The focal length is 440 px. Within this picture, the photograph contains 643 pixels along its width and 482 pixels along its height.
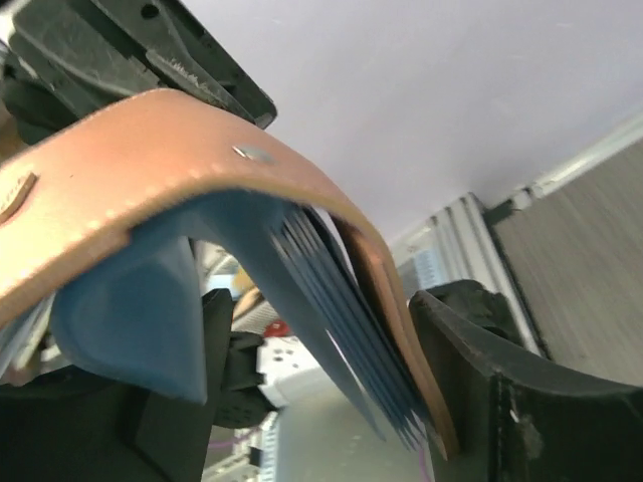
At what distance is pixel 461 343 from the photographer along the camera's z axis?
0.095m

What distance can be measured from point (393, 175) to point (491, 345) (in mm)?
636

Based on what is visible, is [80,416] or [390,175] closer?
[80,416]

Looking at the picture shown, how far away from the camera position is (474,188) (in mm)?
727

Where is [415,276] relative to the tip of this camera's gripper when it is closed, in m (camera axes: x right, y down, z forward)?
(0.158, 0.039, 0.570)

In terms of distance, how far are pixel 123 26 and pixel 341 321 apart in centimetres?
15.4

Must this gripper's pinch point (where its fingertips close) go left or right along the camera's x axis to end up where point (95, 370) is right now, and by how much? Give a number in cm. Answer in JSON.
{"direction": "left", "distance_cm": 3.5}

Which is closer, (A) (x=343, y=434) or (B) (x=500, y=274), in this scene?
(B) (x=500, y=274)

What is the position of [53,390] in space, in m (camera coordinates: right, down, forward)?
(-0.041, 0.023, 0.066)

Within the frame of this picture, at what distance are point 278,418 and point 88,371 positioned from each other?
0.768 m

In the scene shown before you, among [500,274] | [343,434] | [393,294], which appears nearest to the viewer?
[393,294]

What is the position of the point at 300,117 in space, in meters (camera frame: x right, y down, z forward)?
(-0.030, -0.181, 0.641)

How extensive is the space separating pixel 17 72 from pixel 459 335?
10.80 inches

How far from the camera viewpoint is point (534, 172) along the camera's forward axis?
70.3 cm

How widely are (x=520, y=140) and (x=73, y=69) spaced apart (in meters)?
0.644

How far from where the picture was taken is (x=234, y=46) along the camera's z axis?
0.571m

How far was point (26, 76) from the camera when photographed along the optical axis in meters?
0.243

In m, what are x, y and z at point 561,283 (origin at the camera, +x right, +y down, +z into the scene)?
(0.293, 0.052, 0.525)

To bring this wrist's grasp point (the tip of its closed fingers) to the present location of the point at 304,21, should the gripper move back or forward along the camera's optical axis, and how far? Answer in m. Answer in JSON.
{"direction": "forward", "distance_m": 0.401}

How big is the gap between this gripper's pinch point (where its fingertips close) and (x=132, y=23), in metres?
0.131

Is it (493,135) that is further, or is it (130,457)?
(493,135)

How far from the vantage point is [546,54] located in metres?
0.576

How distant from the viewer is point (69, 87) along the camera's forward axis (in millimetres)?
185

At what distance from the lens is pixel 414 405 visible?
3.83 inches

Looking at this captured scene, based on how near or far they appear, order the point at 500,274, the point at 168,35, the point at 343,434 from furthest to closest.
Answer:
the point at 343,434, the point at 500,274, the point at 168,35

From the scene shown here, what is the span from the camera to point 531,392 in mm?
62

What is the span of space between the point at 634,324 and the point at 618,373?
2.12 inches
